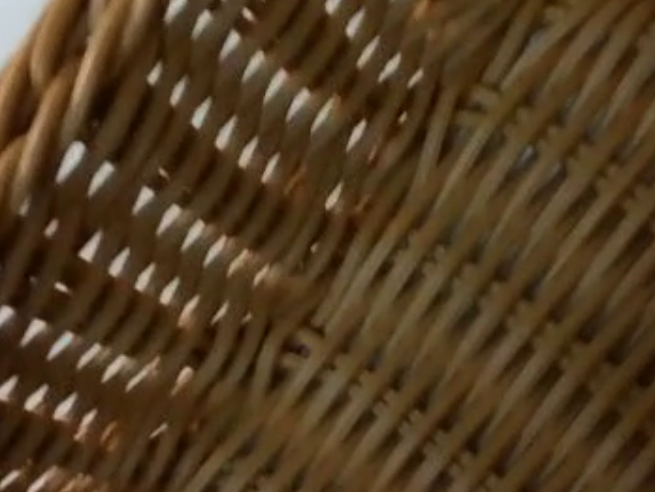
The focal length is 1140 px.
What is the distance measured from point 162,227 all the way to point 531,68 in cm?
6.4

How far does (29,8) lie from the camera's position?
0.24 metres

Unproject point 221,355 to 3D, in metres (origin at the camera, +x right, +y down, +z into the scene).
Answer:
(-0.017, 0.018, 0.188)

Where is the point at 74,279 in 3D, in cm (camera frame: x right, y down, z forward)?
(-3.6, 0.5, 16.7)

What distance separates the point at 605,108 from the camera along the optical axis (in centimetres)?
18.0

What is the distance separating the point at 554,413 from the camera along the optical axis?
0.568ft

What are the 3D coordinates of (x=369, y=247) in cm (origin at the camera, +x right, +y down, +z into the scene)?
(0.7, 0.0, 18.8)

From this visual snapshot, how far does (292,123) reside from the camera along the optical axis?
17.5 centimetres

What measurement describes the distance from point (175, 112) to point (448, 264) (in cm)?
5.0

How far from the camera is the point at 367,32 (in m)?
0.17

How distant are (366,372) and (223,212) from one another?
0.04 m

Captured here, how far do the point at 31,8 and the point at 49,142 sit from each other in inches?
3.68

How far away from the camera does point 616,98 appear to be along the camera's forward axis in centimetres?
17.9

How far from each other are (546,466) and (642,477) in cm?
1.5

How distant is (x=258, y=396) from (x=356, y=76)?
5.5cm

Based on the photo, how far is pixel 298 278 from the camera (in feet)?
0.62

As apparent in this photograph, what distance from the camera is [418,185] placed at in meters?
0.19

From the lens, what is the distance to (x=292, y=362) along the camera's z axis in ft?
0.62
